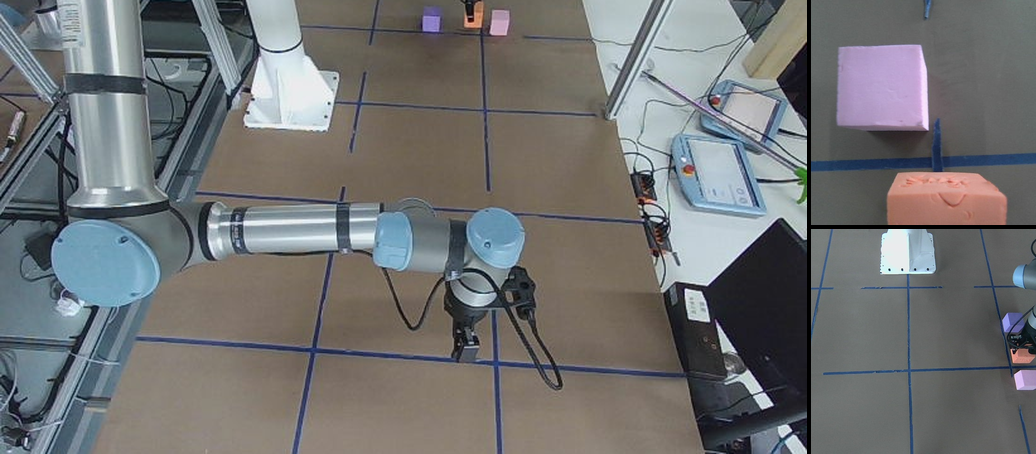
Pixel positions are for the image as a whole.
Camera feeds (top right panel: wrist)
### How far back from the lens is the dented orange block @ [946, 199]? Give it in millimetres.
115 mm

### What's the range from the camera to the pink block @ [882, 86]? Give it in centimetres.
15.6 cm

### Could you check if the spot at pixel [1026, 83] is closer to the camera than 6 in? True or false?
false

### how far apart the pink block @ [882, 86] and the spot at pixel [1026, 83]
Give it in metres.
0.136 m

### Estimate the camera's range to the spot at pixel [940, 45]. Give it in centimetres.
21.8 cm

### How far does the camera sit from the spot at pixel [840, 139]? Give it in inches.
8.3 in

